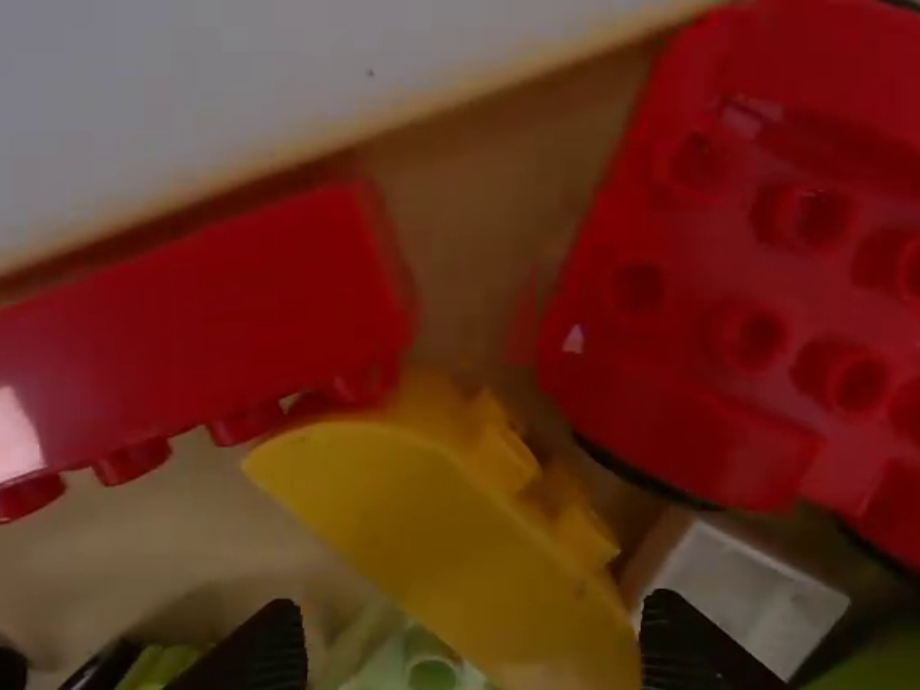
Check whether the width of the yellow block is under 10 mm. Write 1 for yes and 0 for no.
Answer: 0
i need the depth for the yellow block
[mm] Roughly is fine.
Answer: roughly 79 mm
